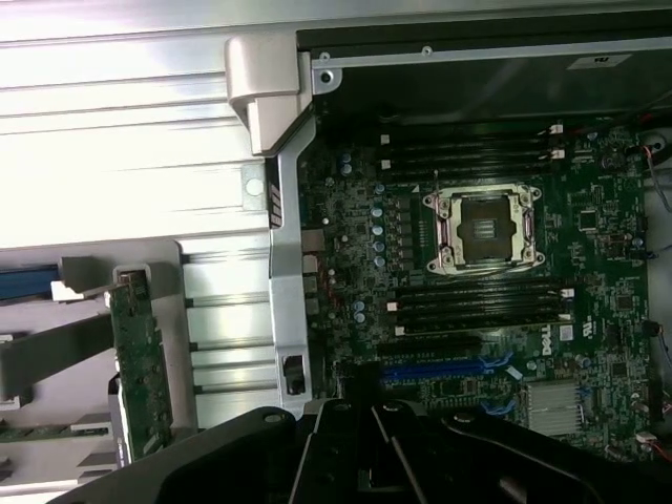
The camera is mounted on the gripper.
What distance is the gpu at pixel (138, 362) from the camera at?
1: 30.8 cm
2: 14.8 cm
1
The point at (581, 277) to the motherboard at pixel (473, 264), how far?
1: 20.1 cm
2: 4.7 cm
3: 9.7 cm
3
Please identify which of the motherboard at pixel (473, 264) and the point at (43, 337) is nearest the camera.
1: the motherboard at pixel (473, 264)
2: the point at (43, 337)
2
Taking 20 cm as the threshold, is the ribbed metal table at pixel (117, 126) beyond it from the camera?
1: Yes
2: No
1
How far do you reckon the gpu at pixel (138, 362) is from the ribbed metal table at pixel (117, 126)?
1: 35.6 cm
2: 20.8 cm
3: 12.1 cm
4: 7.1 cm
2
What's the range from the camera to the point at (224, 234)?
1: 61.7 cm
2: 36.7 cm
2
